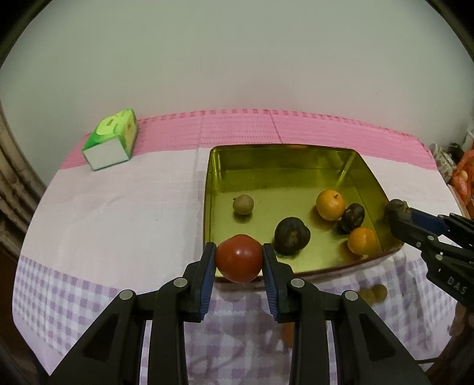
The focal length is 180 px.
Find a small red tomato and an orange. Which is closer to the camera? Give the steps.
Small red tomato: at (239, 257), depth ≈ 10.1 cm
Orange: at (329, 202), depth ≈ 20.6 cm
Depths: 10.1 < 20.6
Closer to the camera: small red tomato
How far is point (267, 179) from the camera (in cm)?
27.0
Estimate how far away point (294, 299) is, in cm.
7.0
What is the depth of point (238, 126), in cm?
36.3
